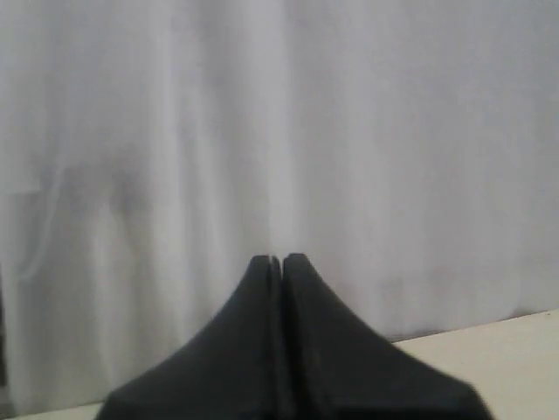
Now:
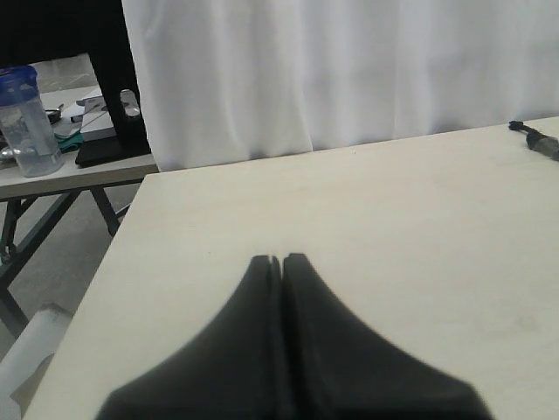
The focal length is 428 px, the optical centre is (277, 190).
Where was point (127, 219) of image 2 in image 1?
out of view
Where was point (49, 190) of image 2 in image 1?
out of view
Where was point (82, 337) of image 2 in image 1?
out of view
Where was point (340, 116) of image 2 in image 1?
hidden
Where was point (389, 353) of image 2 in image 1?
on the gripper
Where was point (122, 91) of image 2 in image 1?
out of view
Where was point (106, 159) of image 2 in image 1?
out of view
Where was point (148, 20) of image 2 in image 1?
[23, 266]
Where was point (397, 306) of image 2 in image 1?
out of view
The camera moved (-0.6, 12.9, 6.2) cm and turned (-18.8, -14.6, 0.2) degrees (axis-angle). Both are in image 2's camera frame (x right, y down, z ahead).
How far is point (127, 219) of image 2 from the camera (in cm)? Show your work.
In image 1: out of view, so can't triangulate
Depth by eye ≈ 57.9 cm
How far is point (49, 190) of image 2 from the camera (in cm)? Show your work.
In image 1: out of view, so can't triangulate
Depth by eye ≈ 77.5 cm
